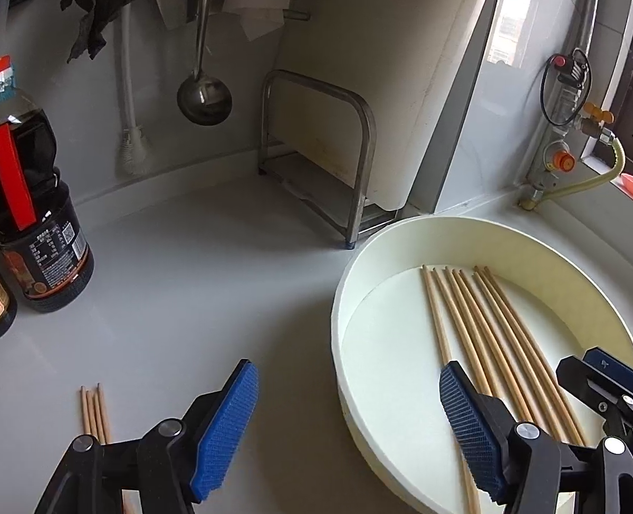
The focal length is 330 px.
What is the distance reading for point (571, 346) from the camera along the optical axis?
9.80 inches

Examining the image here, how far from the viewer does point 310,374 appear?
0.819 ft

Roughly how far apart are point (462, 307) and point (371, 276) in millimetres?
93

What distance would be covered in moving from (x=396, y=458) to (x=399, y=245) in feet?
0.590

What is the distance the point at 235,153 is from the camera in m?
0.456

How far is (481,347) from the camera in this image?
0.240 m

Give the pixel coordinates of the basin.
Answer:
(349,288)

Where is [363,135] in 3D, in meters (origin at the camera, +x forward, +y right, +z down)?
(0.284, 0.042, -0.114)

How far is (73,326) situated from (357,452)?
0.293 metres

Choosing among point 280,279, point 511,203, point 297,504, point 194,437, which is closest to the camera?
point 194,437

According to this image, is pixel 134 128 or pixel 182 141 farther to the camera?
pixel 182 141

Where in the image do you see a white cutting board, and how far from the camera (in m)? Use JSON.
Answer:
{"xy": [402, 61], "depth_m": 0.248}

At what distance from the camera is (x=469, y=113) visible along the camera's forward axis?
0.948ft

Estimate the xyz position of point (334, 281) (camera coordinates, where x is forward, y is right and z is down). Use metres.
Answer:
(0.332, 0.018, 0.025)

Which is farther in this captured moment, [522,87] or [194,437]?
[522,87]

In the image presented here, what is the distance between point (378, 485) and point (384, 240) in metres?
0.193

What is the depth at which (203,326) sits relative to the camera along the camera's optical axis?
0.904ft

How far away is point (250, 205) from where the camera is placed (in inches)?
16.71

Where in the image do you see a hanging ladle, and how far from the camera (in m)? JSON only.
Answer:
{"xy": [204, 93], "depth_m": 0.323}

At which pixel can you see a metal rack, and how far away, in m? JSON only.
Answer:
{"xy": [328, 162], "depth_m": 0.357}

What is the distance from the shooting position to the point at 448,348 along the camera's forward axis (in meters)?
0.242
